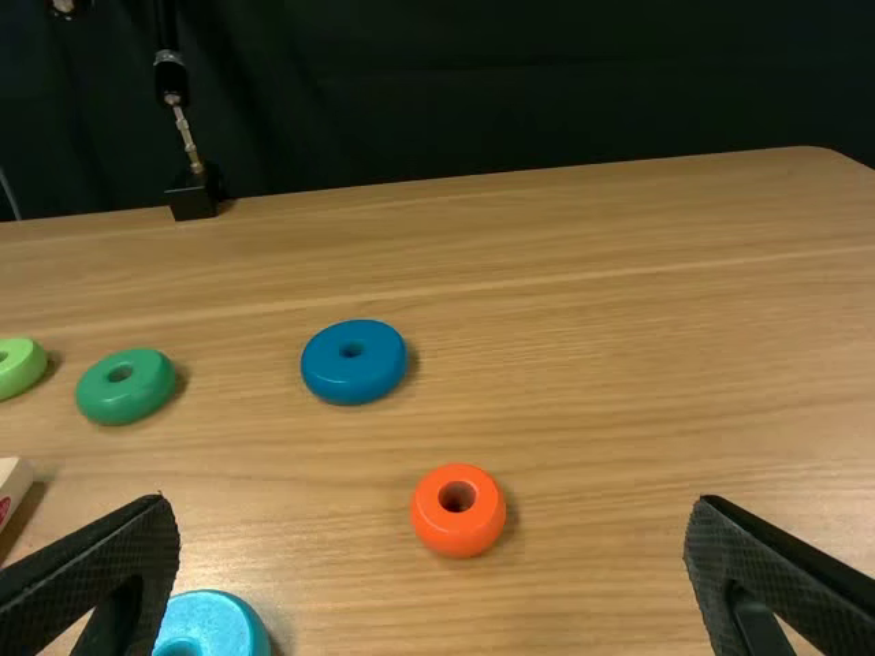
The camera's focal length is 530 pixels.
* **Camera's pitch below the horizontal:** 37°
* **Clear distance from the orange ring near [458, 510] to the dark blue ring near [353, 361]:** 8 cm
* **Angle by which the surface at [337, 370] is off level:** 5°
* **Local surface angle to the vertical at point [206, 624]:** 89°
